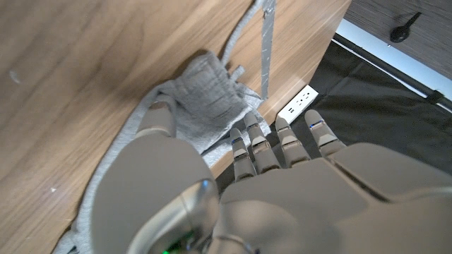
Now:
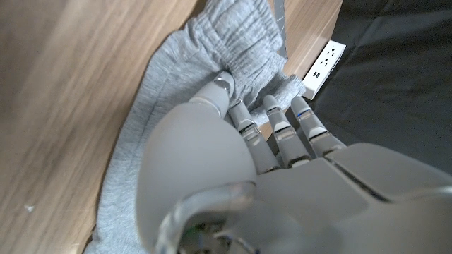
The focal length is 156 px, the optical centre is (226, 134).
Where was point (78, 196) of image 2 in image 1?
[84, 184]
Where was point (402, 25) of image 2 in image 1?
[362, 89]
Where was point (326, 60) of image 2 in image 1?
[301, 100]
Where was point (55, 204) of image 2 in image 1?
[67, 188]
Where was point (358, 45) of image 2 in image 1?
[328, 94]
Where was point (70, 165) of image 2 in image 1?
[88, 164]
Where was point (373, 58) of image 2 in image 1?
[337, 108]
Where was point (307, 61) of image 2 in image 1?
[287, 97]
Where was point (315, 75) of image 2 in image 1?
[290, 110]
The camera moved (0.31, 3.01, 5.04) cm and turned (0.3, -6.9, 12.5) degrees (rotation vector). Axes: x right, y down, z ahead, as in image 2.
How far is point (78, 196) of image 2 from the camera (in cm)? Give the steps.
In image 1: (84, 184)
Lens distortion: small, but non-square pixels can throw off triangulation
Estimated depth ≈ 11.4 cm
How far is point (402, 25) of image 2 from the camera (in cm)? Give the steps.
In image 1: (362, 89)
Lens distortion: small, but non-square pixels can throw off triangulation
Estimated depth ≈ 42.0 cm
